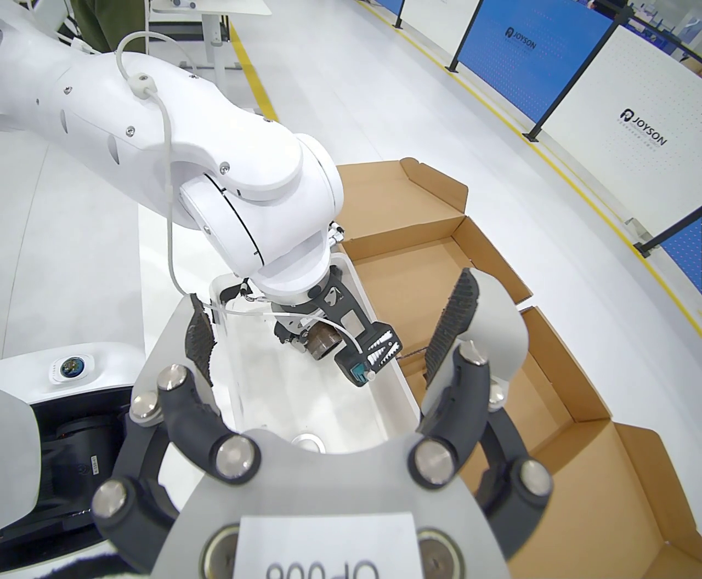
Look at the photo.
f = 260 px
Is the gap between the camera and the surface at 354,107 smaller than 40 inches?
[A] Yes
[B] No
B
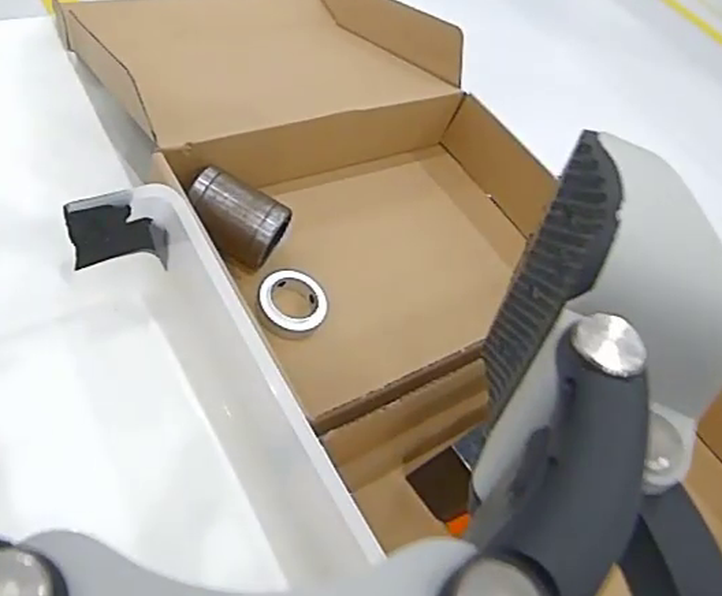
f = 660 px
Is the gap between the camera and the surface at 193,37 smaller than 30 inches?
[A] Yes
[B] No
A
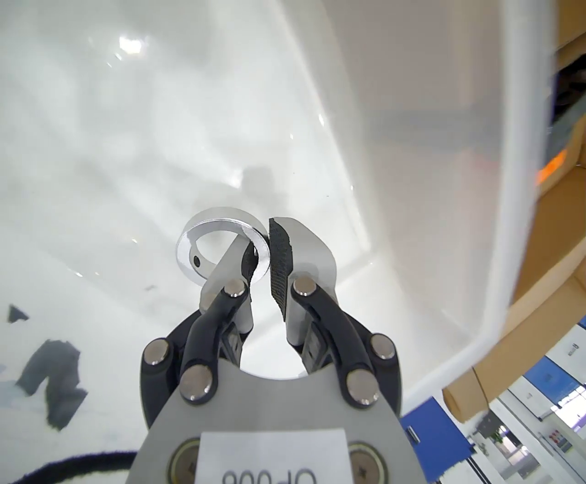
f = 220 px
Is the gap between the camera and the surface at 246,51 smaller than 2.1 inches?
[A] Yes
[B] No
B
